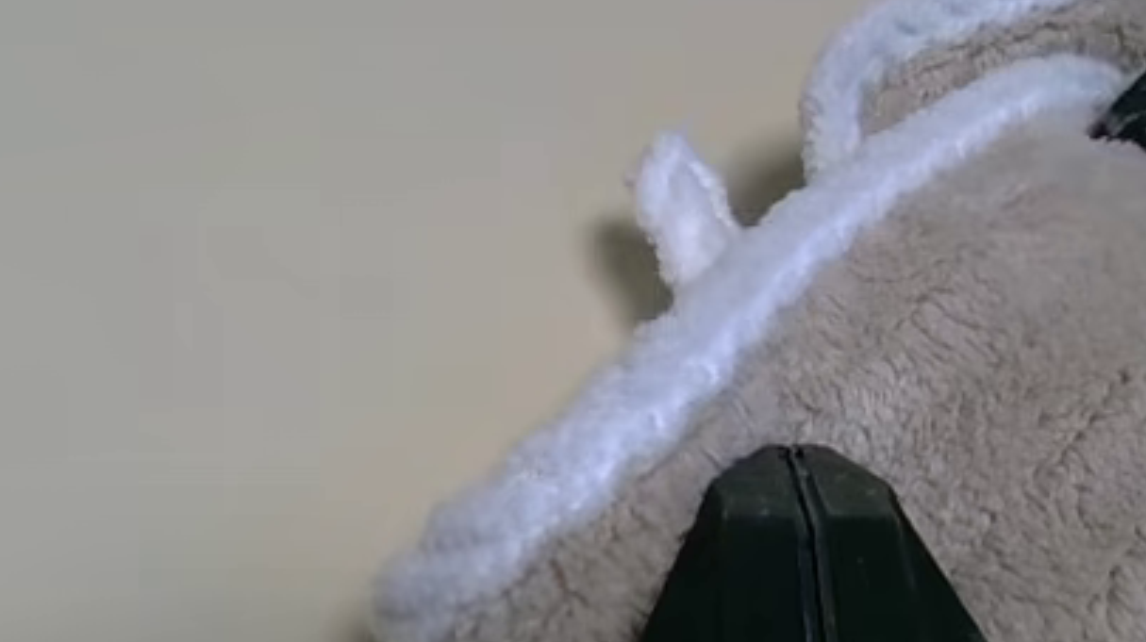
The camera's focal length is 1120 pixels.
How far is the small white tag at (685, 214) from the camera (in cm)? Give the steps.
Real size ~ 2.1 cm
Edges: (656, 143), (707, 266)
Size in pixels = sqrt((707 - 656)**2 + (266 - 143)**2) = 133 px
Distance from the camera = focal length * real size / size in pixels = 1120 * 2.1 / 133 = 17.7 cm
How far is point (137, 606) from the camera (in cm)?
12.1
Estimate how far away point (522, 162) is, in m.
0.18
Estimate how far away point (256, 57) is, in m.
0.19
